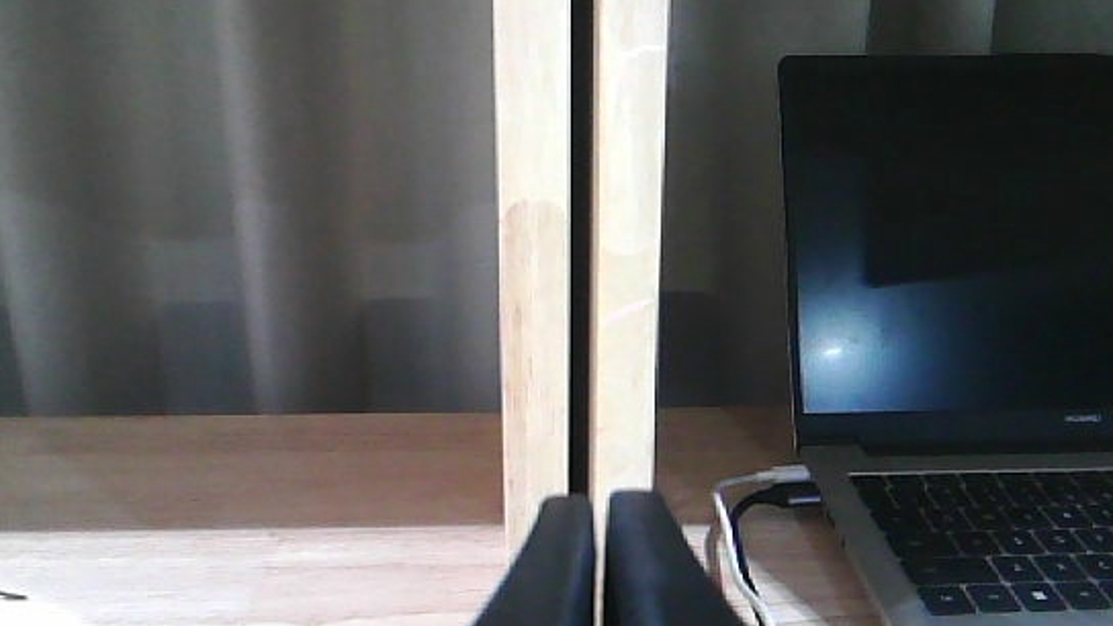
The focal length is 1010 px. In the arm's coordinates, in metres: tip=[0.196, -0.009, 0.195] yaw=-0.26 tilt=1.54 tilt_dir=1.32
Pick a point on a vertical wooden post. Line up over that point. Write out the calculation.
Vertical wooden post: pixel (627, 191)
Spot straight below the gripper: below the image
Gap right in the image ≈ 0.009 m
Gap up in the image ≈ 0.149 m
Image right, in the arm's axes = (cos(yaw), sin(yaw)) = (cos(-0.26), sin(-0.26)) = (0.966, -0.257)
Image up, in the arm's axes = (-sin(yaw), cos(yaw)) = (0.257, 0.966)
Move = gap right × image right + gap up × image up = 0.009 × (0.966, -0.257) + 0.149 × (0.257, 0.966) = (0.047, 0.142) m
New position = tip + move = (0.196, -0.009) + (0.047, 0.142) = (0.243, 0.133) m
Length of the move = √(0.047² + 0.142²) = 0.150 m
Lined up before moving (within 0.02 m)? 0.150 ≥ 0.02, so no
